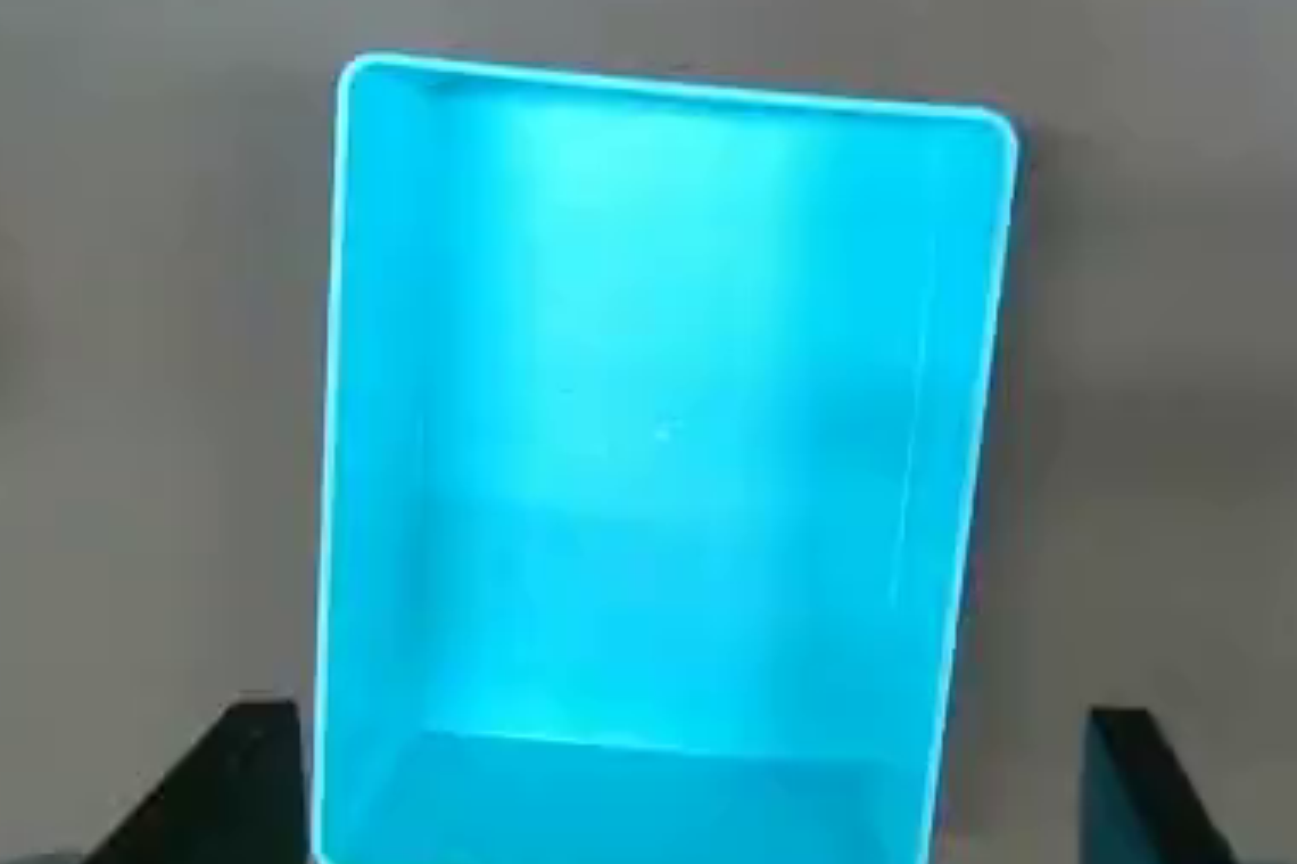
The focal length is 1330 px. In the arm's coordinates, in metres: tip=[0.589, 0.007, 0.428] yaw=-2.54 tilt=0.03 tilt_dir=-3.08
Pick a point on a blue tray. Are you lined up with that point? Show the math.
Blue tray: at (663, 350)
Going straight down, the gripper lands at: (743, 275)
Gap right in the picture ≈ -0.035 m
Gap up in the picture ≈ -0.033 m
Picture right, in the arm's axes = (cos(yaw), sin(yaw)) = (cos(-2.54), sin(-2.54)) = (-0.824, -0.566)
Picture up, in the arm's axes = (-sin(yaw), cos(yaw)) = (0.566, -0.824)
Move = gap right · picture right + gap up · picture up = -0.035 · (-0.824, -0.566) + (-0.033) · (0.566, -0.824) = (0.010, 0.047) m
Target = tip + move = (0.589, 0.007) + (0.010, 0.047) = (0.599, 0.054) m
Distance to move = √(0.010² + 0.047²) = 0.048 m
Lined up (within 0.02 m)? 0.048 ≥ 0.02, so no
